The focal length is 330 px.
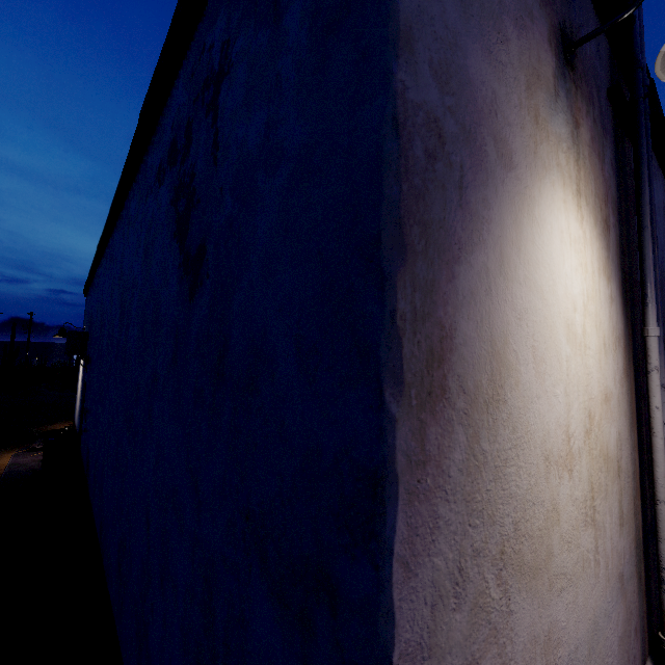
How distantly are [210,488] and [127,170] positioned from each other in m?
3.94

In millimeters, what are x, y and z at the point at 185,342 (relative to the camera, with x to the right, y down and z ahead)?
(-739, 50, 1671)

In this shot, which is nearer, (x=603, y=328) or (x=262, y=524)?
(x=262, y=524)

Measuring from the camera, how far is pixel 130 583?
221cm

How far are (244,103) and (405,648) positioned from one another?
67.2 inches

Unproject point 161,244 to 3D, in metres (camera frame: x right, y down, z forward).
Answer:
(-1.19, -0.61, 2.32)

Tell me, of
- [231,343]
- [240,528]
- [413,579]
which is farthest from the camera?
[231,343]

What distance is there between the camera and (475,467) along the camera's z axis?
799 mm

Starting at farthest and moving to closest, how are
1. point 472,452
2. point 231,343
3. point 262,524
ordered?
point 231,343
point 262,524
point 472,452

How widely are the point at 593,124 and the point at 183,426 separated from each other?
255 cm

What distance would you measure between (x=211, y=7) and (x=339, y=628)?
271cm

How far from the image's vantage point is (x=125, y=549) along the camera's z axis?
2.44m

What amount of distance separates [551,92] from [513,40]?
1.11 ft

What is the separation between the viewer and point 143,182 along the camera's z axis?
10.5 ft

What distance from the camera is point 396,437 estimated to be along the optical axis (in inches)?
24.7

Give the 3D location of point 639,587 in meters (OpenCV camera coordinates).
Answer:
(1.65, 1.37, 1.79)

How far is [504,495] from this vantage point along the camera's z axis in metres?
0.88

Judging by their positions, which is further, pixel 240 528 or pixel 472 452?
pixel 240 528

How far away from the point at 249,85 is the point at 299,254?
0.86 m

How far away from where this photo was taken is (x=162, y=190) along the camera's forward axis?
8.03 ft

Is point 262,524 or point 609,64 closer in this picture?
point 262,524

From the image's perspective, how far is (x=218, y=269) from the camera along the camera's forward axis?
138 cm

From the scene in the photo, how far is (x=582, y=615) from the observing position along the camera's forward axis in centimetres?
121
